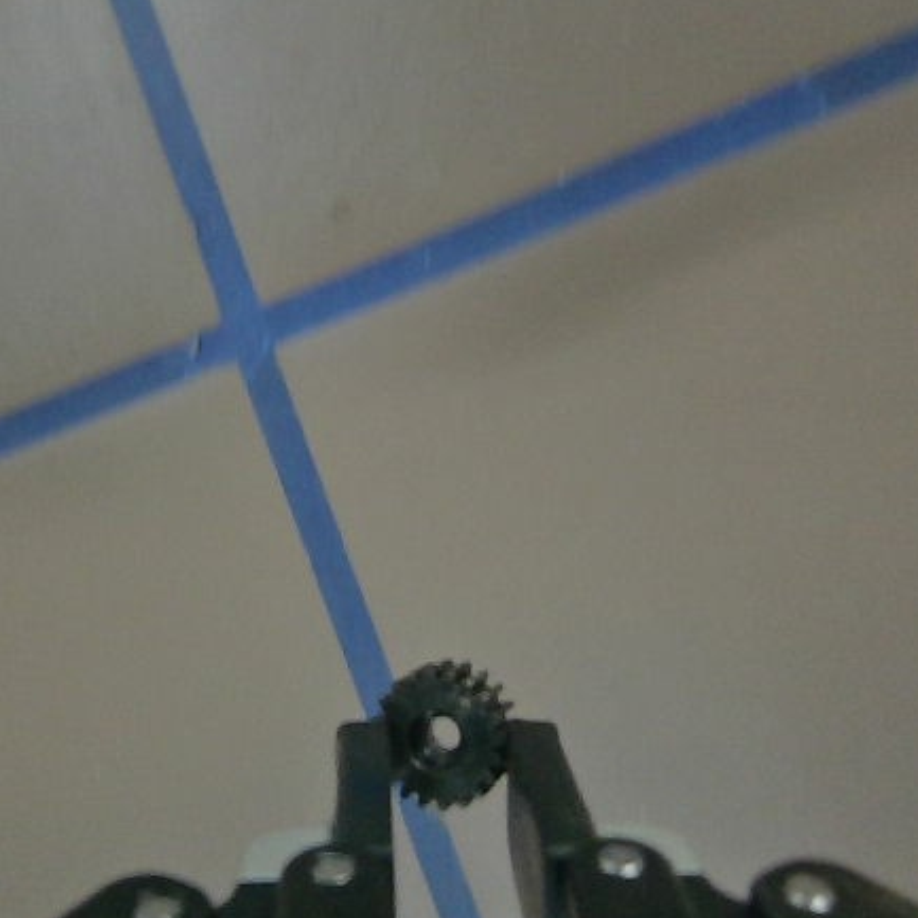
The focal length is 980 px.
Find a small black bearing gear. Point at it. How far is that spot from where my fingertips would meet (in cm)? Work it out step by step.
Where the fingertips would meet: pixel (450, 792), depth ≈ 16.0 cm
Small black bearing gear: pixel (444, 711), depth ≈ 15.3 cm
Forward = object depth − fingertip depth = 15.3 − 16.0 = -0.7 cm
Right of the fingertips ≈ -0.1 cm
Down from the fingertips ≈ -1.5 cm
Distance = √(forward² + right² + down²) = √((-0.7)² + (-0.1)² + (-1.5)²) = 1.7 cm
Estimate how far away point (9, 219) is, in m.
0.250
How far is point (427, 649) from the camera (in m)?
0.238
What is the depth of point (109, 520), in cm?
25.2
